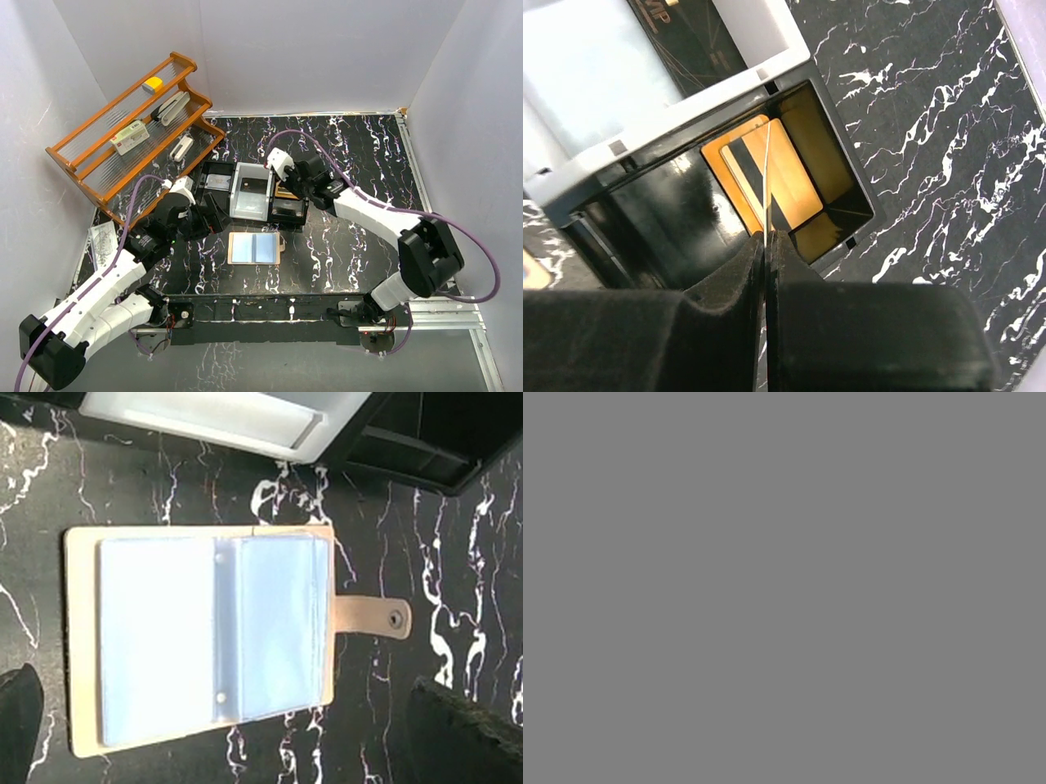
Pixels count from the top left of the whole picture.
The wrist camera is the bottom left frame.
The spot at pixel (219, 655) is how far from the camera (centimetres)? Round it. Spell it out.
Thirty-one centimetres

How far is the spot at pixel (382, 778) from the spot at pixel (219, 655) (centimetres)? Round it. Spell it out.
Seventeen centimetres

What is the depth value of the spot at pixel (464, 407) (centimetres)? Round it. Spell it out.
Thirty-seven centimetres

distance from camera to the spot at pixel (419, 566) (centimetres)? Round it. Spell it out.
Forty-one centimetres

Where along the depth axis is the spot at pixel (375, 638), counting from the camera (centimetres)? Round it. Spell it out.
Thirty-nine centimetres

